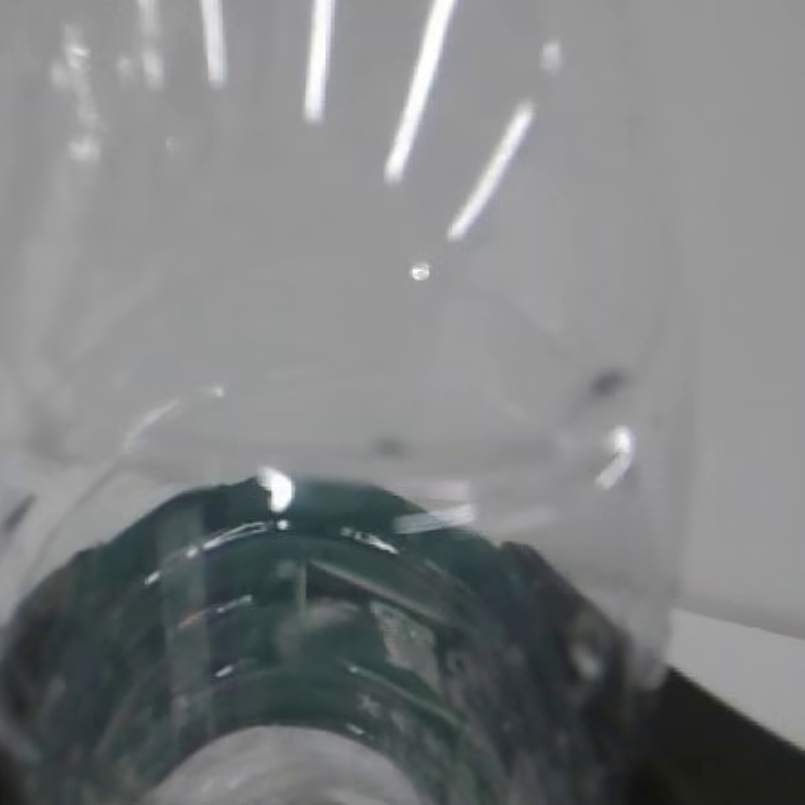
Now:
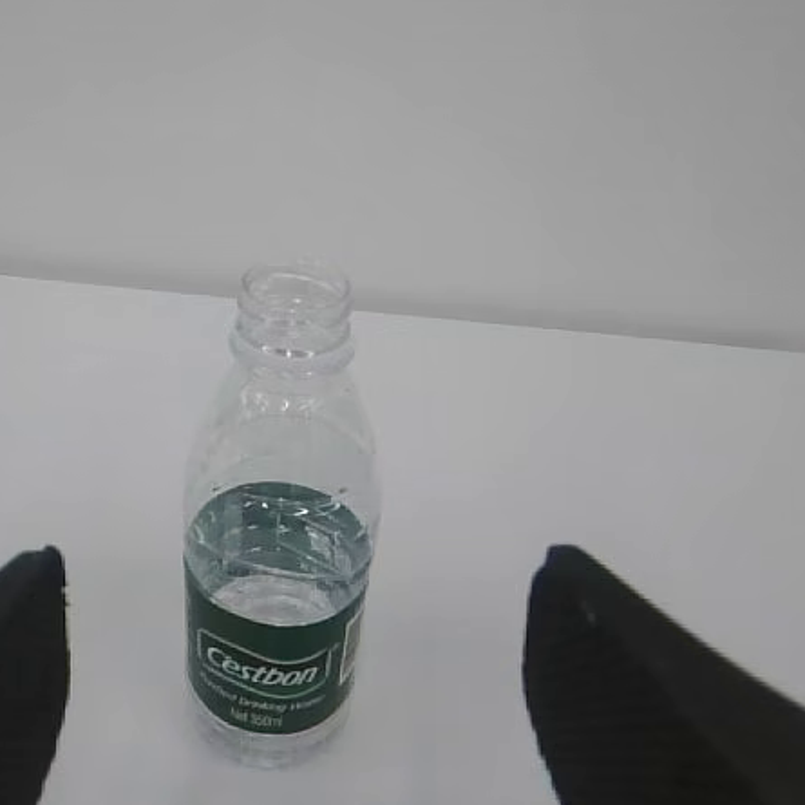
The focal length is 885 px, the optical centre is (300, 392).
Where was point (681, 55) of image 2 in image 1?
[761, 312]
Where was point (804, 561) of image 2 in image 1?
out of view
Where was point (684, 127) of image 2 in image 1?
[755, 388]
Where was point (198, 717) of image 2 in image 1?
out of view
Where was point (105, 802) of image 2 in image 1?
out of view
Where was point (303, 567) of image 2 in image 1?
moved
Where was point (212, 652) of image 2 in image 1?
out of view
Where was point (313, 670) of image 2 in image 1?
out of view
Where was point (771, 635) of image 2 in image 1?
out of view
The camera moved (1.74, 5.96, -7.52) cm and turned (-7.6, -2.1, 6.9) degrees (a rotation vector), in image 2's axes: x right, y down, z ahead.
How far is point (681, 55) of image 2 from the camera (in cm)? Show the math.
Match in image 1: (761, 312)
Lens distortion: small
Without the rotation = (761, 312) rotated by (7.6, 2.1, -6.9) degrees = (795, 129)
Shift in x = 795 − 681 = 114 px
Pixels from centre = 795 − 300 = 495 px
Depth = (focal length × move right − pixels from centre × move ahead) / shift = (885 × 1.74 − 495 × (-7.52)) / 114 = (1539.9 − (-3722.4)) / 114 = 5262.3 / 114 = 46.2 cm
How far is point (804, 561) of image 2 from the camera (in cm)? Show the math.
Match in image 1: out of view, so can't triangulate
Estimated depth ≈ 39.2 cm
